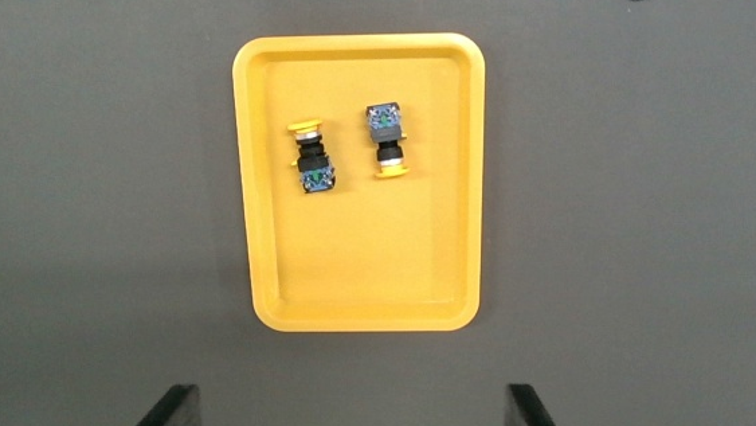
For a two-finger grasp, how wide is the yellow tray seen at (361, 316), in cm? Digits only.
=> 26.4
